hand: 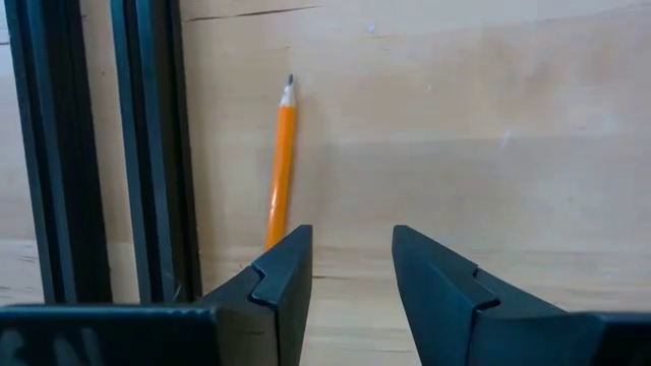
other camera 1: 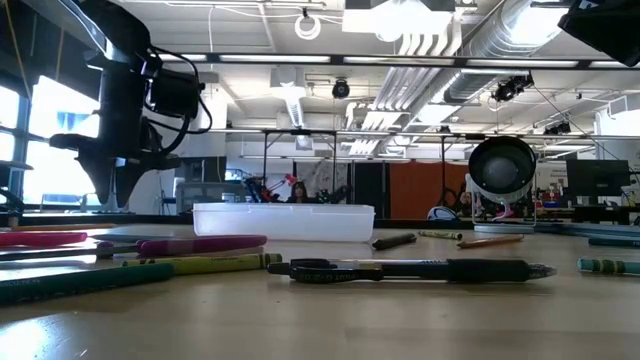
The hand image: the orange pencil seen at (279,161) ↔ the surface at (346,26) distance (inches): 3
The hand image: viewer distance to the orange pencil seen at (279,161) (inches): 6
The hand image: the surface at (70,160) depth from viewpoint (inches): 7
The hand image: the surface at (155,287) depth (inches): 6
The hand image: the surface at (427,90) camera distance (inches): 6
